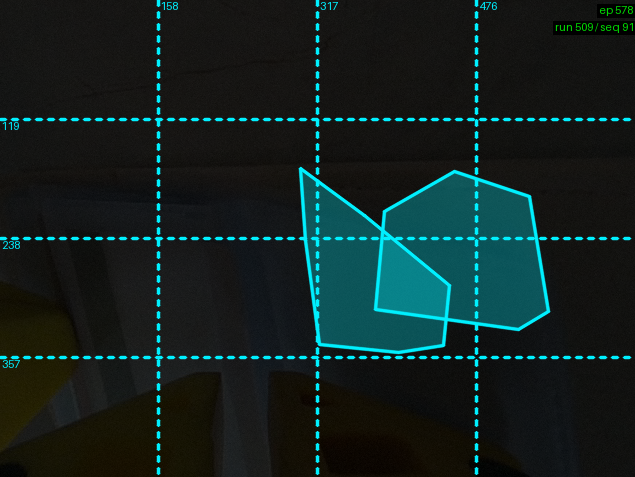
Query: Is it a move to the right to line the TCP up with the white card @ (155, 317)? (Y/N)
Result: N.
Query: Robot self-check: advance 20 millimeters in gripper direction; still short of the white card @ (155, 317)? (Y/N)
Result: Y.
